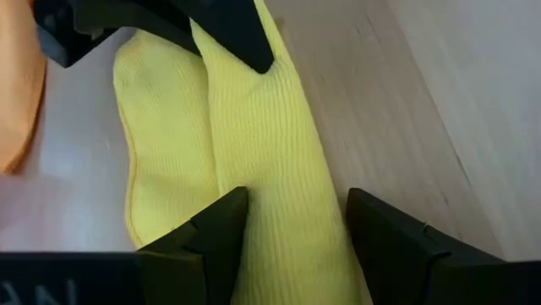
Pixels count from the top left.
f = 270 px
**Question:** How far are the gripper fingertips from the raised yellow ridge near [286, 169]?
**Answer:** 1.7cm.

